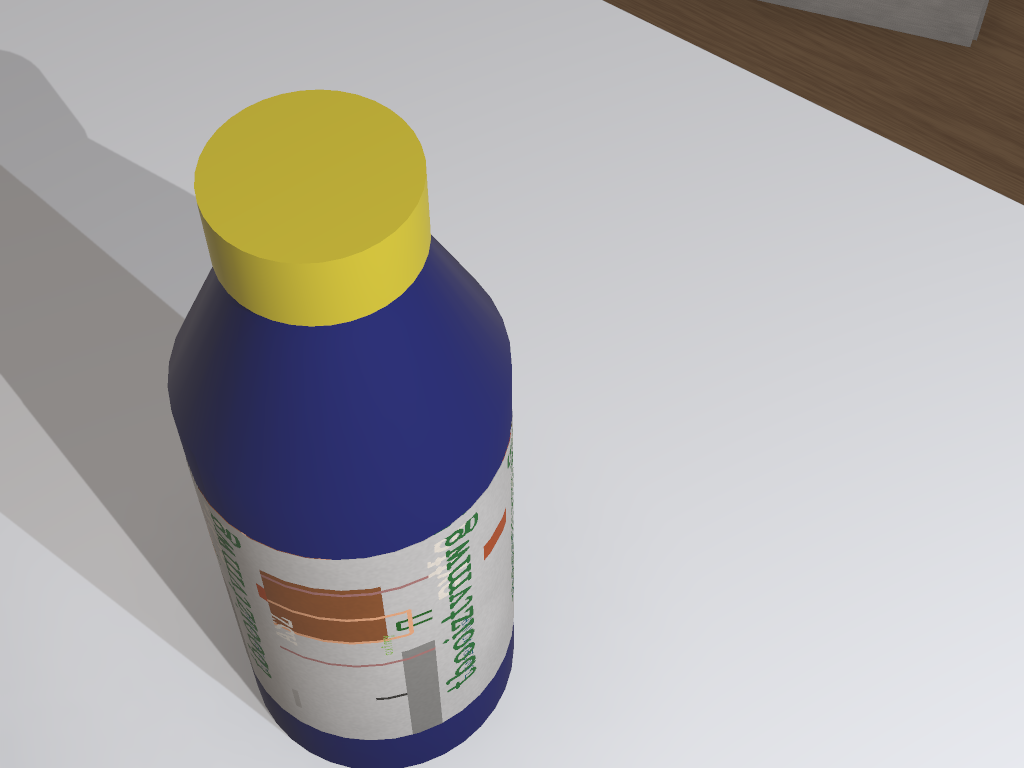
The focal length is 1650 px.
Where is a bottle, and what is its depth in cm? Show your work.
Pixel: (349, 433)
Edges: (177, 430), (512, 426)
Span in the image = √((512 − 177)² + (430 − 426)²) = 335 px
Physical span ≈ 5.0 cm
Distance = focal length × physical span ÷ span in the image = 1650 × 5.0 ÷ 335 = 24.6 cm
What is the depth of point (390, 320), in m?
0.221
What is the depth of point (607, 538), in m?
0.341
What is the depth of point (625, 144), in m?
0.404
